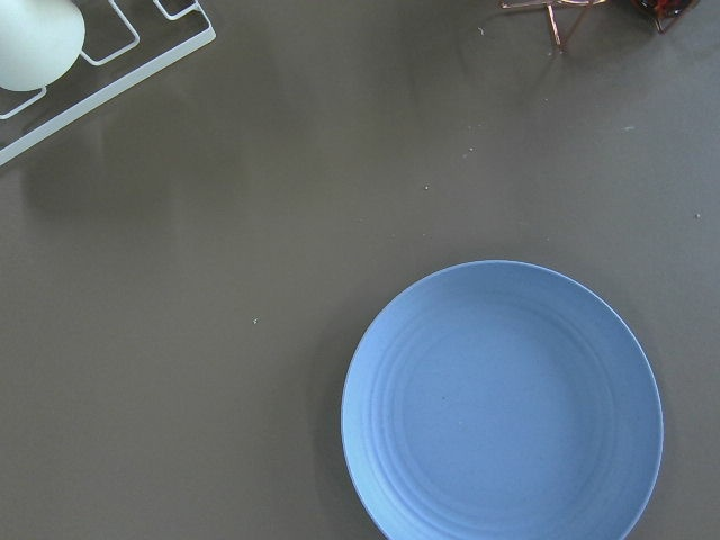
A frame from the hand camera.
[request] I'm trying to tell which is farther from the camera, the point at (375, 505) or the point at (258, 99).
[reply] The point at (258, 99) is the farther one.
[request] So how far is the point at (288, 432) from the point at (375, 505)?
[reply] Roughly 8.2 cm in a straight line.
[request] Compute the norm of the vector from the point at (5, 280) to the point at (189, 111).
[reply] ~19.9 cm
[request] the depth at the point at (332, 134)?
[reply] The camera is 43.3 cm from the point at (332, 134).
[request] Check: the point at (5, 280) nearer than 30 cm to camera?
[reply] no
[request] How much distance separates the camera from the point at (340, 286)?
[reply] 41.3 cm, roughly.
[request] What is the distance between the point at (340, 286) and the point at (332, 134), measured point to point?
[reply] Around 12.7 cm, point to point.
